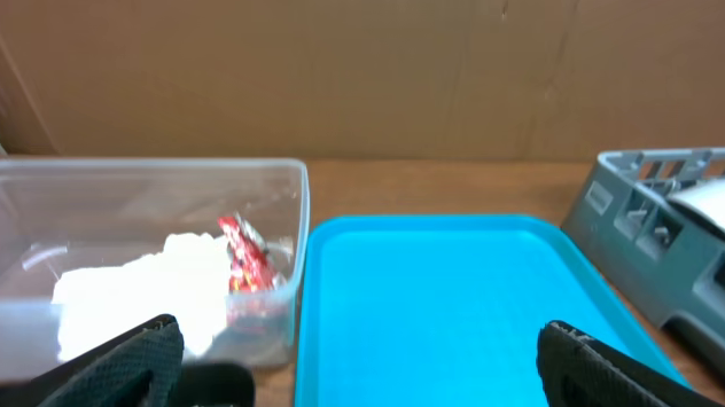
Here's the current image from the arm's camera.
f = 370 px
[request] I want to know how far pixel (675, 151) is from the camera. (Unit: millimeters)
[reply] Around 447 mm.
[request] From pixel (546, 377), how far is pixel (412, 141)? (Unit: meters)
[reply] Approximately 0.538 m.
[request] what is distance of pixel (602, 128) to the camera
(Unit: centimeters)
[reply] Its depth is about 60.9 cm.
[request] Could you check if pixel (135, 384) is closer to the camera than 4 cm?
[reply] No.
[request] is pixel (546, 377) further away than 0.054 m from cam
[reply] Yes.
